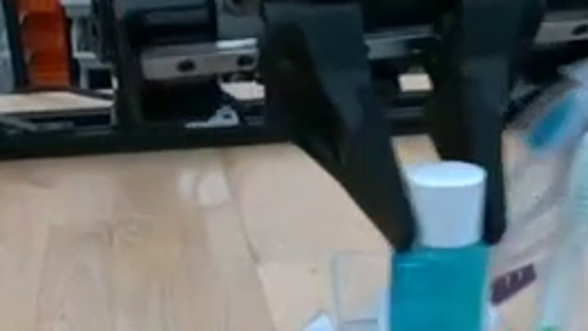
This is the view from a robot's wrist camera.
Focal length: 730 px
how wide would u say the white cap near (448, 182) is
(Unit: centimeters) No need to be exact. 2 centimeters
